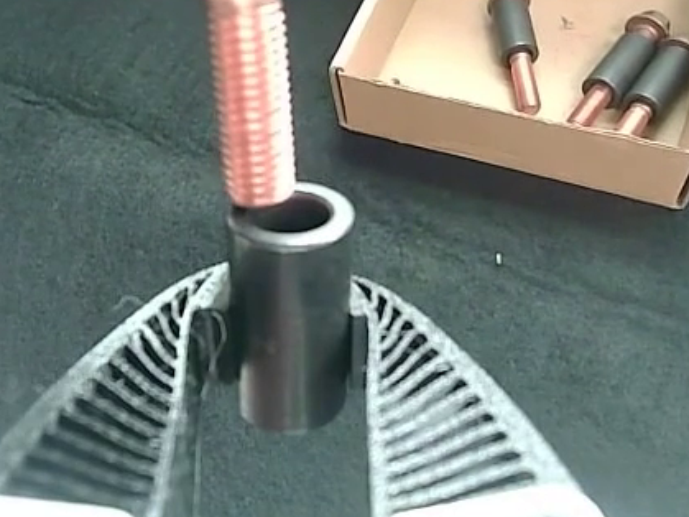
(1) Tell me how wide the sleeve at 295,353 is.
Solution: 0.019 m
(2) What depth would a depth sensor at the camera report for the sleeve at 295,353?
1. 0.119 m 2. 0.217 m
Solution: 1.
(3) Guess the length of the sleeve at 295,353.
1. 0.041 m 2. 0.064 m 3. 0.099 m
Solution: 1.
